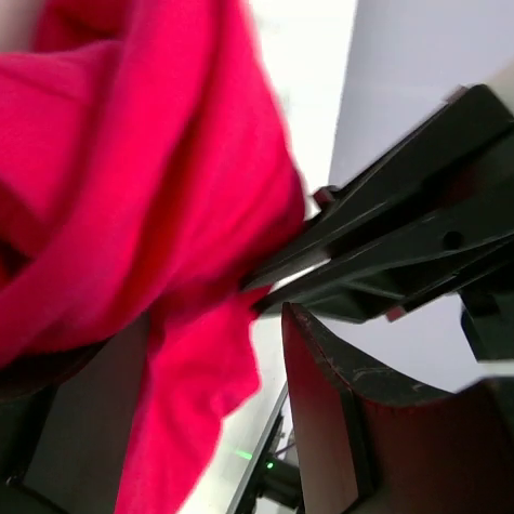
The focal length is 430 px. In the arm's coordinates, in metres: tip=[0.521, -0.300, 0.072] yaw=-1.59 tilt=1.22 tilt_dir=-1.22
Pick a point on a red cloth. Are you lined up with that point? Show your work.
Red cloth: at (102, 178)
Going straight down, the gripper lands at: (184, 304)
Offset right in the picture ≈ -0.032 m
Offset up in the picture ≈ 0.058 m
Picture right, in the arm's axes = (cos(yaw), sin(yaw)) = (cos(-1.59), sin(-1.59)) = (-0.019, -1.000)
Picture up, in the arm's axes = (-sin(yaw), cos(yaw)) = (1.000, -0.019)
Move = offset right × picture right + offset up × picture up = -0.032 × (-0.019, -1.000) + 0.058 × (1.000, -0.019) = (0.059, 0.031) m
New position = tip + move = (0.521, -0.300) + (0.059, 0.031) = (0.580, -0.269) m
Distance to move = √(0.059² + 0.031²) = 0.067 m
Lined up (within 0.02 m)? 0.067 ≥ 0.02, so no
